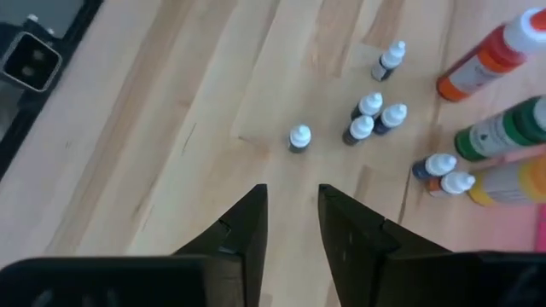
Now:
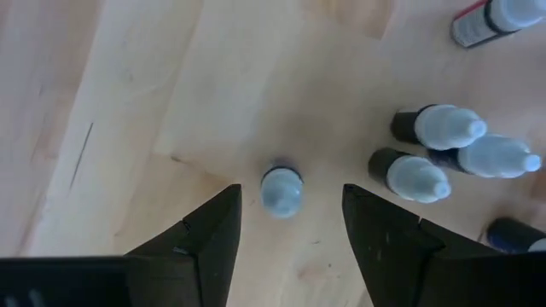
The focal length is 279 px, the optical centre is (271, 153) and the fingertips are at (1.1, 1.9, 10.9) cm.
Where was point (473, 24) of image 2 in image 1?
[378, 68]
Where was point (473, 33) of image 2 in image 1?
[379, 72]
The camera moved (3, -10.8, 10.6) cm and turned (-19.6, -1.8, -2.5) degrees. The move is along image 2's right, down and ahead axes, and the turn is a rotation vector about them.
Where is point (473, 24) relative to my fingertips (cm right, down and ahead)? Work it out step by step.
Match in image 1: (378, 68)
Lens distortion: small
With the camera's turn undone = (378, 68) rotated by (19.6, 1.8, 2.5) degrees = (416, -50)
Parallax in y = -50 − 24 = -74 px
Pixels from centre = -50 − 153 = -203 px
Depth = (focal length × move down − pixels from centre × move ahead) / parallax = (279 × (-10.8) − (-203) × 10.6) / (-74) = (-3013.2 − (-2151.8)) / (-74) = -861.4 / (-74) = 11.6 cm
Right of the camera ≈ 8.6 cm
Down from the camera ≈ -5.4 cm
From the fingertips = (right, down, depth) − fingertips = (8.6, -5.4, 11.6) − (1.1, 1.9, 10.9) = (7.5, -7.3, 0.7) cm
Between the fingers? no
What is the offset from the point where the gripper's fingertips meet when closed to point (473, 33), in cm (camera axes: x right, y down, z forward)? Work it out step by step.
Match in image 1: (379, 72)
Lens distortion: small
With the camera's turn undone = (379, 72) rotated by (19.6, 1.8, 2.5) degrees = (417, -44)
Parallax in y = -44 − 33 = -77 px
Pixels from centre = -44 − 153 = -197 px
Depth = (focal length × move down − pixels from centre × move ahead) / parallax = (279 × (-10.8) − (-197) × 10.6) / (-77) = (-3013.2 − (-2088.2)) / (-77) = -925 / (-77) = 12.0 cm
Right of the camera ≈ 8.9 cm
Down from the camera ≈ -5.2 cm
From the fingertips = (right, down, depth) − fingertips = (8.9, -5.2, 12.0) − (1.1, 1.9, 10.9) = (7.8, -7.1, 1.1) cm
Between the fingers? no
